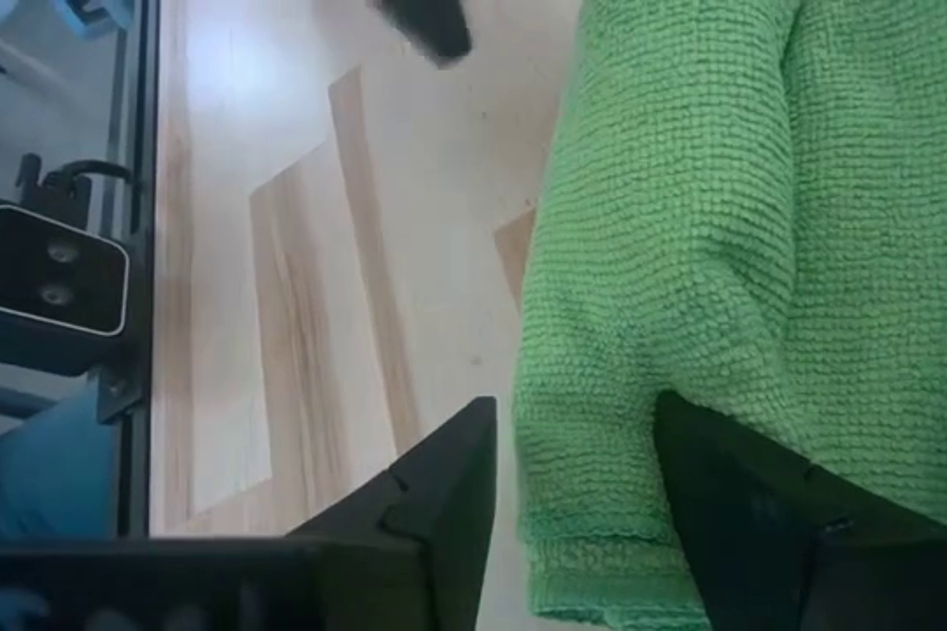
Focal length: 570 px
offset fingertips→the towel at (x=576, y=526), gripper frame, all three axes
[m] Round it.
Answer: left 0.00 metres, down 0.02 metres and back 0.01 metres
